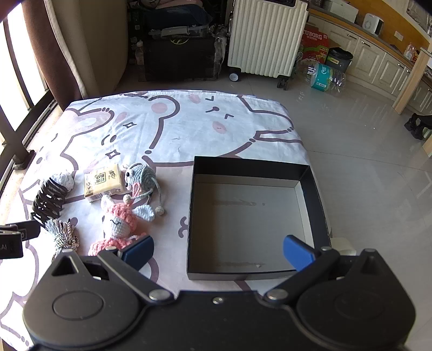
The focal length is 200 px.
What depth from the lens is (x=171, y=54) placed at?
770 mm

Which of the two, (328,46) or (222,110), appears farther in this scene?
(328,46)

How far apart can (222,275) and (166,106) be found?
1.435 ft

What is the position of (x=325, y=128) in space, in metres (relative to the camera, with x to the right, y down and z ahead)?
(0.488, -0.274, 0.810)

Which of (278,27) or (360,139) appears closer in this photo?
(278,27)

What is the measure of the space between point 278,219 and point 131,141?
346 millimetres

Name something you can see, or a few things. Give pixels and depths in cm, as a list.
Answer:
- mouse [142, 174]: 30.5 cm
- doll [119, 224]: 25.8 cm
- black box [315, 194]: 29.7 cm

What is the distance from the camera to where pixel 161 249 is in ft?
0.949

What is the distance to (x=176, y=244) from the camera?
11.70 inches

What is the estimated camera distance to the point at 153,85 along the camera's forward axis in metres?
0.862

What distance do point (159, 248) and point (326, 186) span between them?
56.9cm

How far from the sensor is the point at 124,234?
0.265 meters

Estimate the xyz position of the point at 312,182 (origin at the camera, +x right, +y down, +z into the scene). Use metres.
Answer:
(0.153, -0.008, 0.309)

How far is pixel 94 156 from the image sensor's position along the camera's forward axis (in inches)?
14.98

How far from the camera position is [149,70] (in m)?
0.819

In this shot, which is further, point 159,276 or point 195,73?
point 195,73

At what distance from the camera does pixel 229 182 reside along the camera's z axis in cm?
35.9

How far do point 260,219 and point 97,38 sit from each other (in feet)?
2.676
